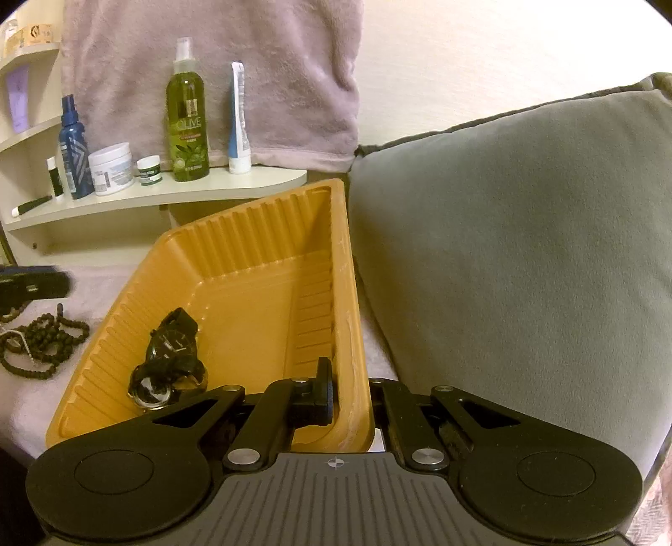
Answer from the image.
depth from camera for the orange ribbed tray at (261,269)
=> 285 millimetres
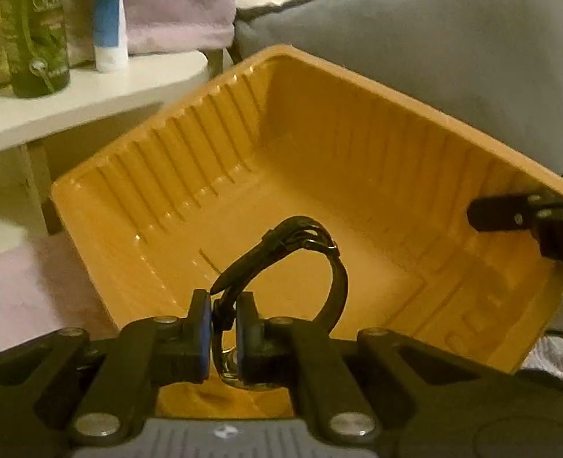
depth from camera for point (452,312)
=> 230 millimetres
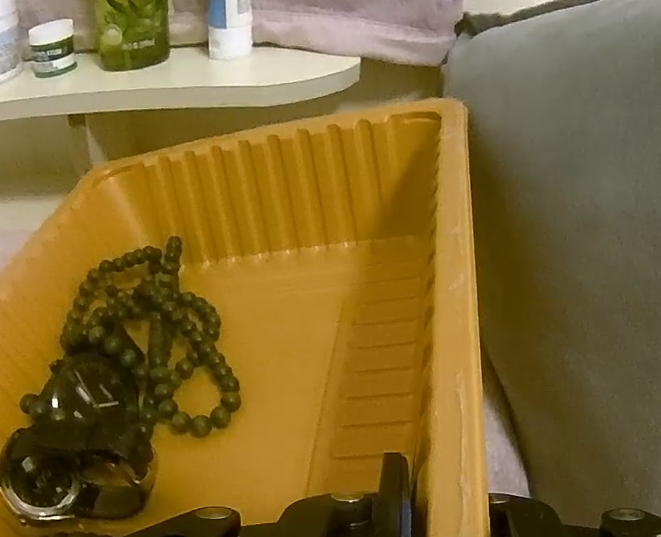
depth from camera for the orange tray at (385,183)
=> 299 millimetres
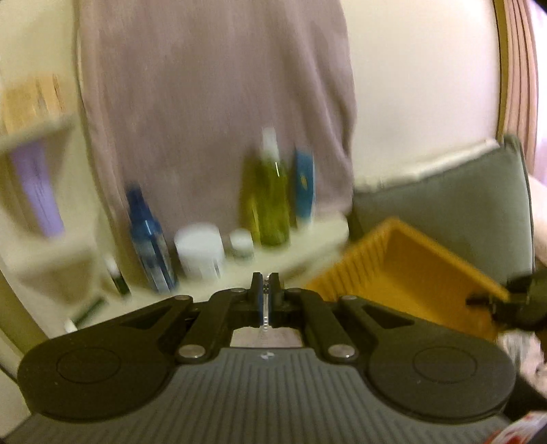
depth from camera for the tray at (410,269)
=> 381 millimetres
